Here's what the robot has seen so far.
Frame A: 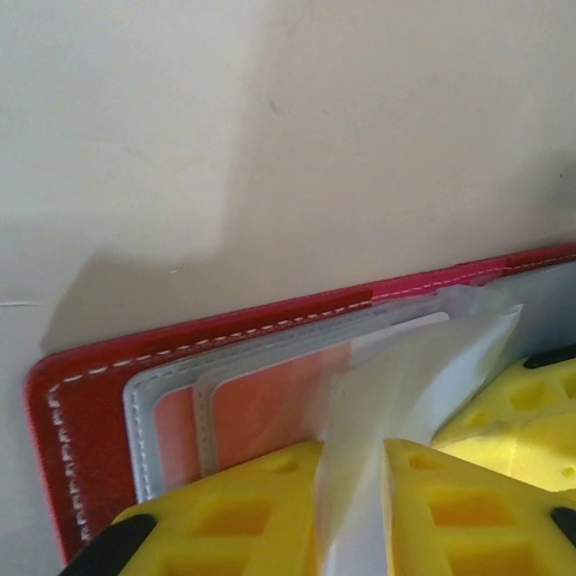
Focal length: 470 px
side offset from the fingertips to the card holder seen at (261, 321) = 0.6 in left
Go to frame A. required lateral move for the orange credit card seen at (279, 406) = Left
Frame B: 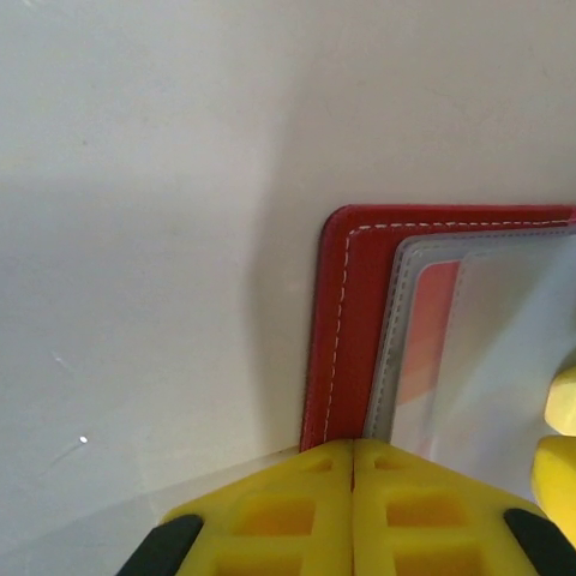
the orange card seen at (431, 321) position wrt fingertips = 0.6 in right, then 1.1 in up, then 0.3 in forward
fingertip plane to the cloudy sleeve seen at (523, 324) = 0.8 in
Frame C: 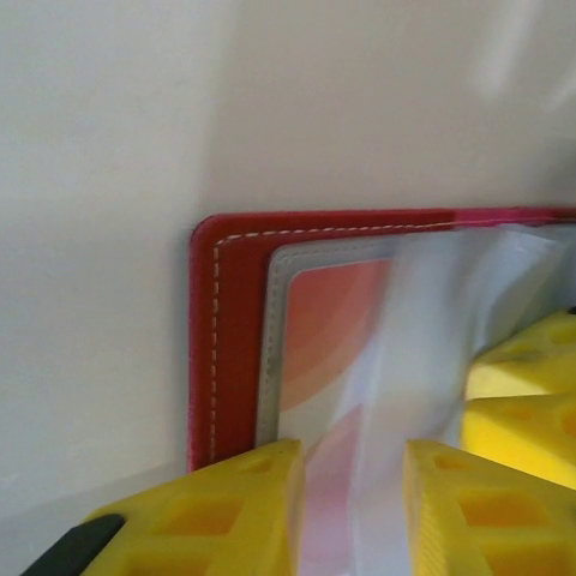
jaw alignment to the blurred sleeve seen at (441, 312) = 0.8 in right, then 0.7 in up
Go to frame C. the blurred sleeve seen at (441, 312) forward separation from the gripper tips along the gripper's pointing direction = 1.3 in
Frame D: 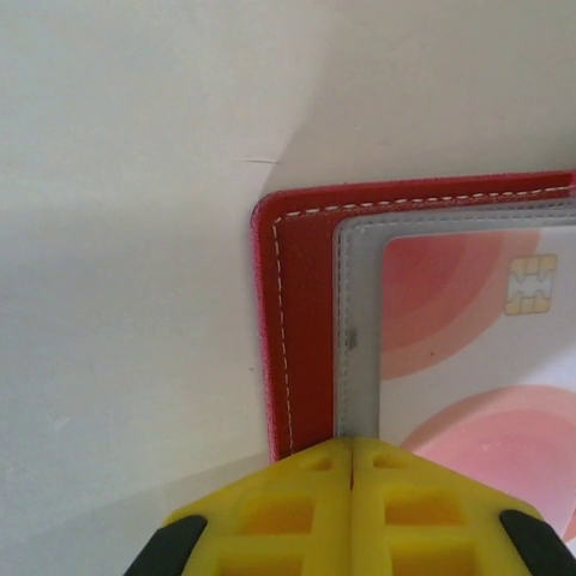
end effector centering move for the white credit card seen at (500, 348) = 1.2 in right, then 0.8 in up
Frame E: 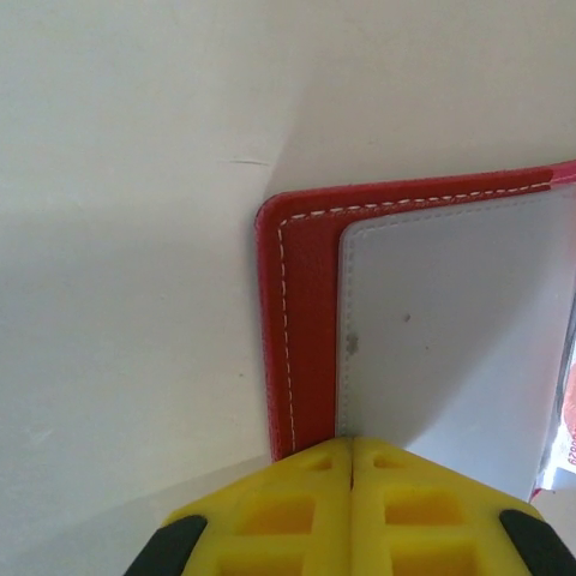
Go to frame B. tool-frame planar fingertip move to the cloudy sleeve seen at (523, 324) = 1.5 in right, then 0.8 in up
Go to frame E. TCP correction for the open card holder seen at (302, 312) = 0.3 in left, then 1.4 in up
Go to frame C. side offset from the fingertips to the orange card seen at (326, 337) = 0.2 in left
